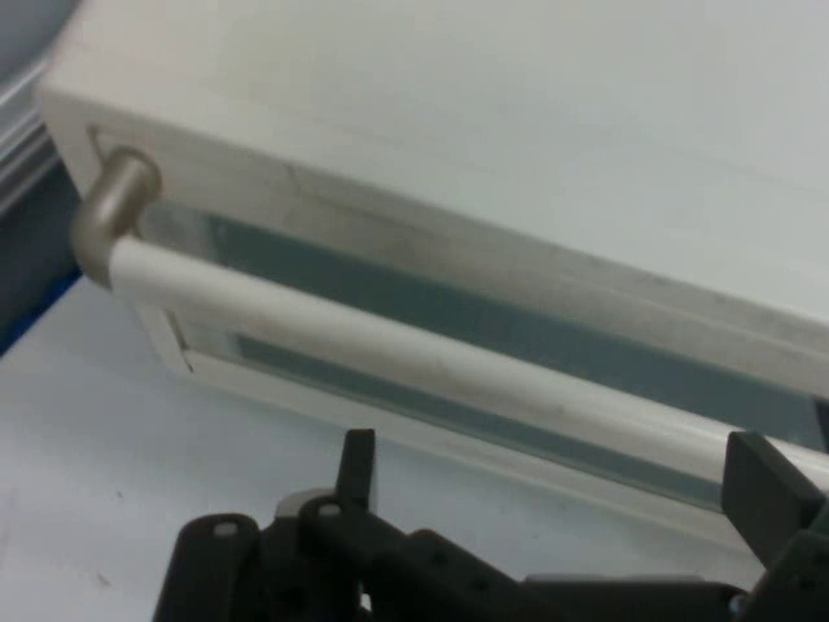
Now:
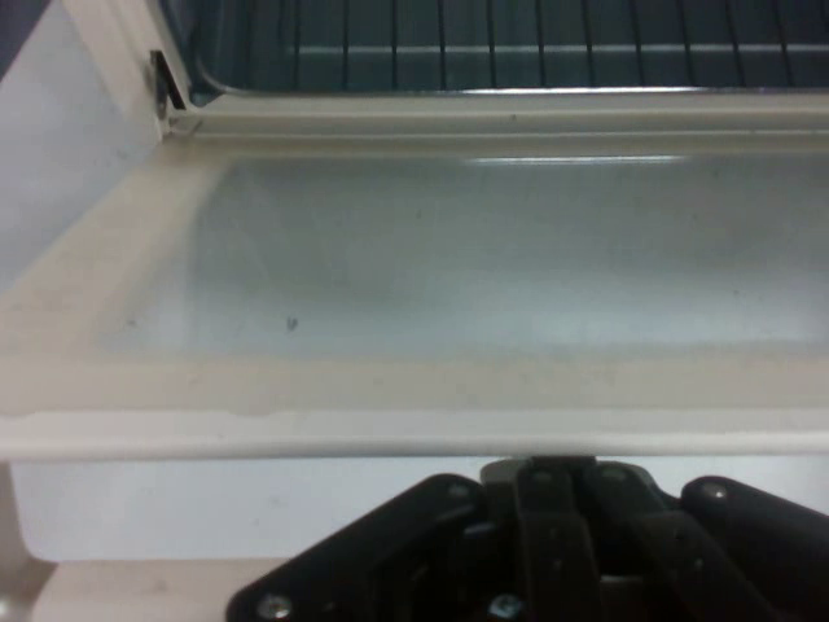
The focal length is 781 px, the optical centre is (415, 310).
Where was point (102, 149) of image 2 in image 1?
[141, 351]
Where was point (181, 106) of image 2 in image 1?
[200, 361]
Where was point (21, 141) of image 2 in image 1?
[86, 327]
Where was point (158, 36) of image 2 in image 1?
[196, 333]
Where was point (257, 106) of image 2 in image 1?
[250, 375]
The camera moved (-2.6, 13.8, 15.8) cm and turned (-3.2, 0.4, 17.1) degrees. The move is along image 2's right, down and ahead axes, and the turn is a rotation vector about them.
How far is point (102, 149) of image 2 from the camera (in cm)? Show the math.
Match in image 1: (141, 351)
Lens distortion: small
Without the rotation = (141, 351) rotated by (3.2, -0.4, -17.1) degrees = (154, 387)
Parallax in y = 387 - 149 = 238 px
Pixels from centre = 387 - 310 = 77 px
Depth = (focal length * move down - pixels from centre * move ahead) / parallax = (781 * 13.8 - 77 * 15.8) / 238 = (10777.8 - 1216.6) / 238 = 9561.2 / 238 = 40.2 cm
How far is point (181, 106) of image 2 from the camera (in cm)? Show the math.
Match in image 1: (200, 361)
Lens distortion: small
Without the rotation = (200, 361) rotated by (3.2, -0.4, -17.1) degrees = (213, 380)
Parallax in y = 380 - 106 = 274 px
Pixels from centre = 380 - 310 = 70 px
Depth = (focal length * move down - pixels from centre * move ahead) / parallax = (781 * 13.8 - 70 * 15.8) / 274 = (10777.8 - 1106) / 274 = 9671.8 / 274 = 35.3 cm
